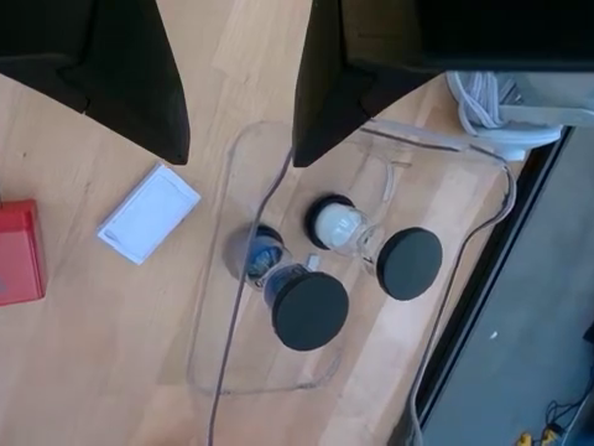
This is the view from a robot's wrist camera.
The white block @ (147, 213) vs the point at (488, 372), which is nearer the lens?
Looking at the white block @ (147, 213) and the point at (488, 372), what sits nearer the lens is the white block @ (147, 213).
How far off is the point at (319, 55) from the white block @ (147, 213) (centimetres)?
The 3D distance between the white block @ (147, 213) and the point at (319, 55) comes to 20.9 cm.
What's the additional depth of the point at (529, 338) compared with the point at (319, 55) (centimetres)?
The depth of the point at (529, 338) exceeds that of the point at (319, 55) by 208.4 cm.
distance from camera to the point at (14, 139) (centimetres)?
The estimated depth of the point at (14, 139) from the camera is 22.3 cm.
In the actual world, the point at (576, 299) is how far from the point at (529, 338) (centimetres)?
The point at (529, 338) lies at a distance from the point at (576, 299) of about 36.6 cm.
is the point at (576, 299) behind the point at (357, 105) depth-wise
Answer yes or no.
Yes
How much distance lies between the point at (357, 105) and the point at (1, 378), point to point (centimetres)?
Straight-line distance, the point at (357, 105) to the point at (1, 378): 30.7 cm.
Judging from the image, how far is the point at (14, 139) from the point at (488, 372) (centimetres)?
The estimated distance from the point at (488, 372) to the point at (14, 139) is 232.6 cm.
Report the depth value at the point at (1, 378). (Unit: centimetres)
The estimated depth of the point at (1, 378) from the camera is 25.8 cm.
